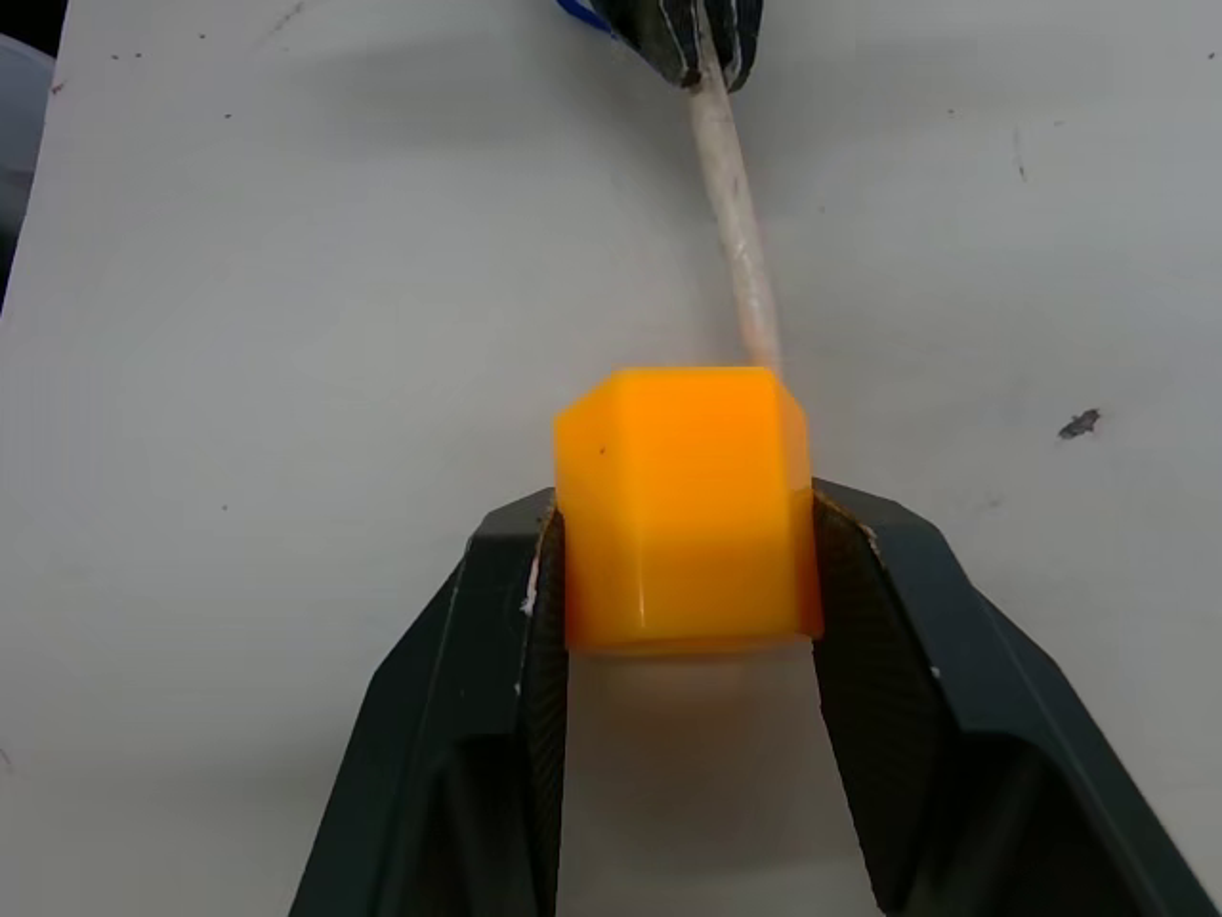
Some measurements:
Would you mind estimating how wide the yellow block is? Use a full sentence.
The span of the yellow block from edge to edge is 0.028 meters.
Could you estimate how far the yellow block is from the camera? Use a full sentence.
Along the camera's viewing axis, the yellow block is 0.078 meters out.
